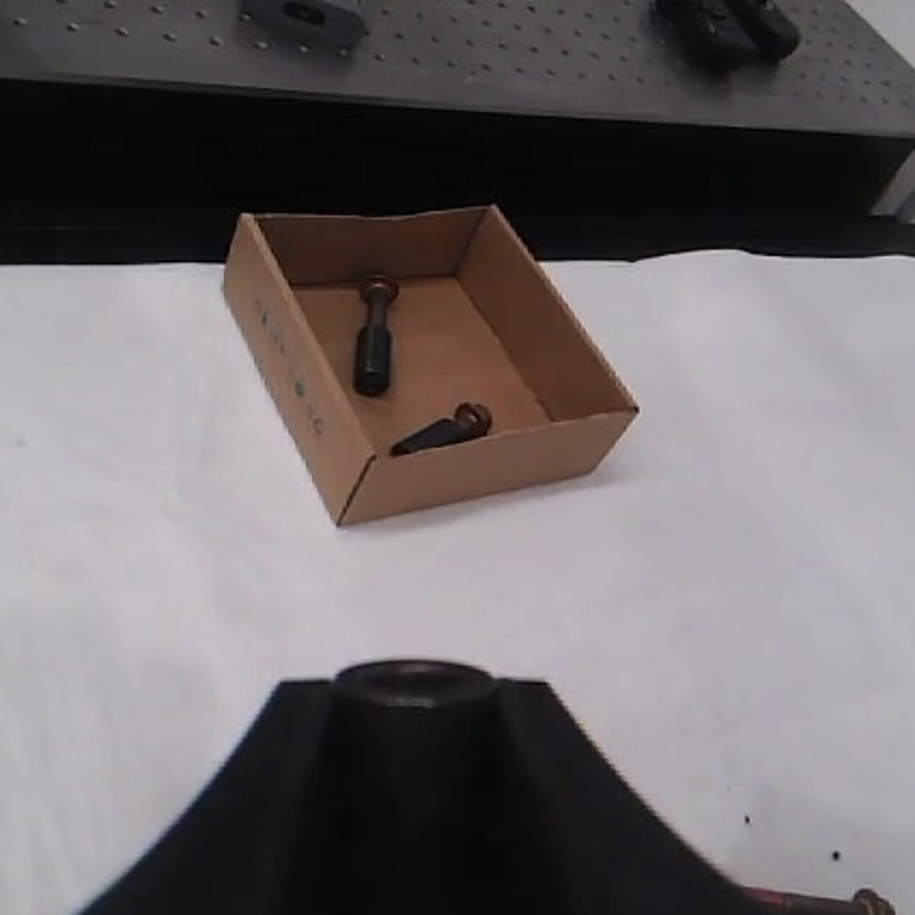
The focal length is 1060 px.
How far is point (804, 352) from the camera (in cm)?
66.5
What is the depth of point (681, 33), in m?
0.76
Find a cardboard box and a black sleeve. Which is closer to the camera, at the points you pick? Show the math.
Cardboard box: pixel (287, 354), depth ≈ 47.4 cm
Black sleeve: pixel (414, 864), depth ≈ 10.6 cm
Depths: 10.6 < 47.4
Answer: black sleeve
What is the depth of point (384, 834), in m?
0.11
